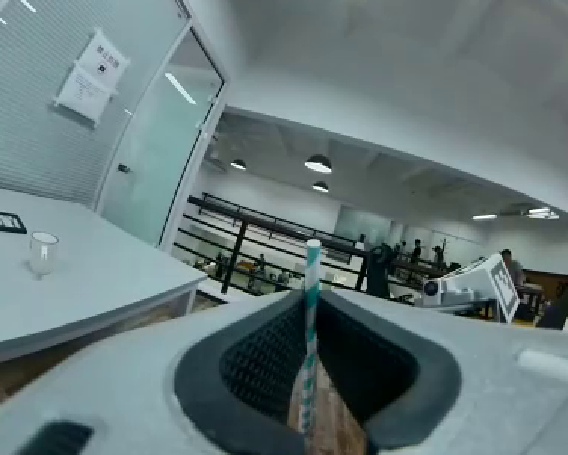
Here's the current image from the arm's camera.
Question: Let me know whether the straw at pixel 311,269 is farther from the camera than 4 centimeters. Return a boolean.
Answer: True

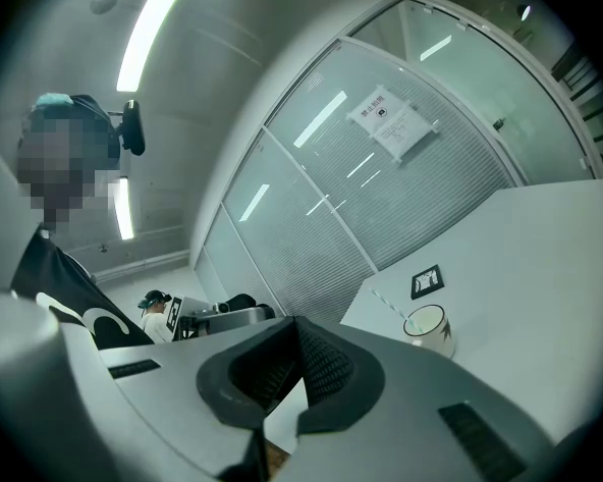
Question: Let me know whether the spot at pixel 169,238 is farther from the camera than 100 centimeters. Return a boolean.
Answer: True

